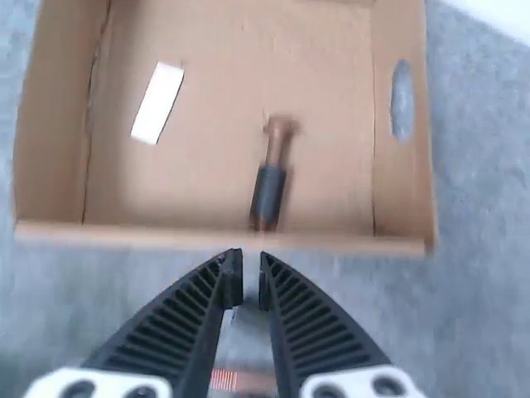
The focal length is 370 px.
lens-to-white label at (157, 101) distance (cm):
24.1
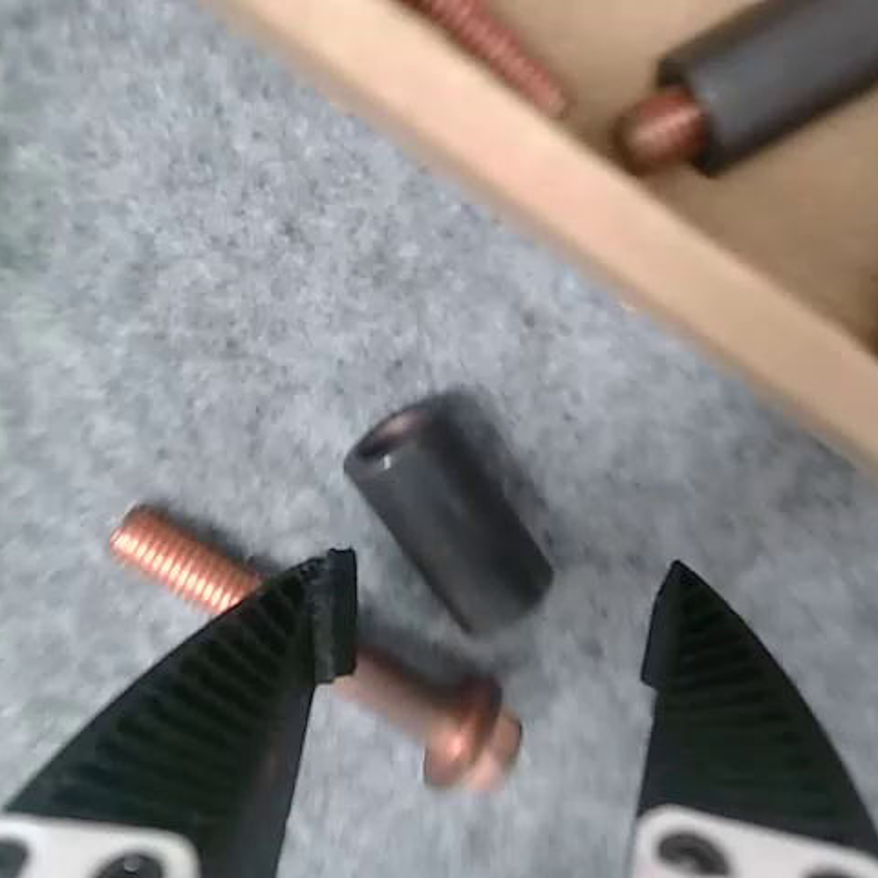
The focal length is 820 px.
lens-to-copper bolt at (185, 562) distance (cm):
13.0
